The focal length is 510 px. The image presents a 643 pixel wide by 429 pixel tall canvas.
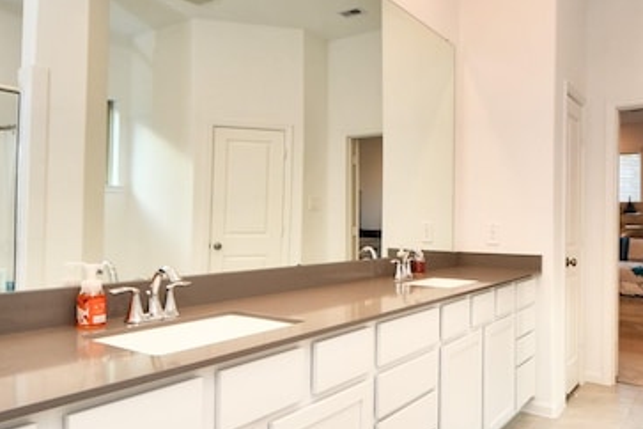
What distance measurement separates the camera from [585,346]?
3420 millimetres

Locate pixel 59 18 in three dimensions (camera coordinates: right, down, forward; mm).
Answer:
(-676, -519, 1488)

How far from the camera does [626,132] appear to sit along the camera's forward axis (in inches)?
298

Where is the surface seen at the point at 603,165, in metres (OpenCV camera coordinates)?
(2.03, -0.35, 3.36)

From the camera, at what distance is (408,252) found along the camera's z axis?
9.03 ft

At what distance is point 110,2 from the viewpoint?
1.65 metres

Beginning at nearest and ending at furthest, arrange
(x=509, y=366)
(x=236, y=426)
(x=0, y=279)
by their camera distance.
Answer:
(x=236, y=426)
(x=0, y=279)
(x=509, y=366)

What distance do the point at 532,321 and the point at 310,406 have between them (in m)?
1.95

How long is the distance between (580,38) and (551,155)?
113 cm

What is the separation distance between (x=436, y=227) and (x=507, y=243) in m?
0.46

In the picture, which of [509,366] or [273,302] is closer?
[273,302]

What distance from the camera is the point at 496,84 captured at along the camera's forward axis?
122 inches

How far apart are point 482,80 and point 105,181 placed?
2409 millimetres

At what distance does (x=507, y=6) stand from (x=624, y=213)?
578 cm

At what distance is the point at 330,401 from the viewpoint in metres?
1.43

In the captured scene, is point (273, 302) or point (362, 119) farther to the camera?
point (362, 119)

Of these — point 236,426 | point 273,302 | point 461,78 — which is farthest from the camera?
point 461,78

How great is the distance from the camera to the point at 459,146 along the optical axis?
3.26 m

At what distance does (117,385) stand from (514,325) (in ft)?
7.05

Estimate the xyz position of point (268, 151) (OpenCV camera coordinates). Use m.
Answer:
(-0.19, -0.25, 2.07)

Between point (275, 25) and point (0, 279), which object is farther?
point (275, 25)

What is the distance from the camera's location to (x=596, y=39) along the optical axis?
3.46m

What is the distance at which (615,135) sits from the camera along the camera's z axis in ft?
11.0
